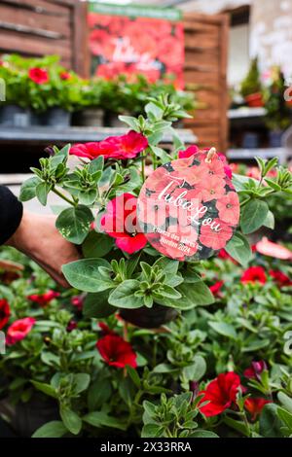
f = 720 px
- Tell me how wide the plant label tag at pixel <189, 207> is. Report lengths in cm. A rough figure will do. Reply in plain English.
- The true width of the plant label tag at pixel <189, 207> is 11 centimetres.
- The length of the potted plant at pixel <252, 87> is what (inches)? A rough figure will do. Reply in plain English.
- In real life, the potted plant at pixel <252, 87> is about 11 inches long.
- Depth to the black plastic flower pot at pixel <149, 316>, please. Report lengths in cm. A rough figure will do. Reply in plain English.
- Seen from the camera, the black plastic flower pot at pixel <149, 316> lies at a depth of 89 centimetres.
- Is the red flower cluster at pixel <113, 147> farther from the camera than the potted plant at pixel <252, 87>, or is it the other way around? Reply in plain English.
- Of the red flower cluster at pixel <113, 147> and the potted plant at pixel <252, 87>, the one with the larger depth is the potted plant.
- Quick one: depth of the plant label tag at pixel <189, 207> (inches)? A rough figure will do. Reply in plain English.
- Relative to the camera, the plant label tag at pixel <189, 207> sits at a depth of 31 inches.
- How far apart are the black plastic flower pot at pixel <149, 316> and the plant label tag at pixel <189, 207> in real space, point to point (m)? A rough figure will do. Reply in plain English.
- distance from the black plastic flower pot at pixel <149, 316> to the plant label tag at pixel <189, 207> is roughly 0.17 metres
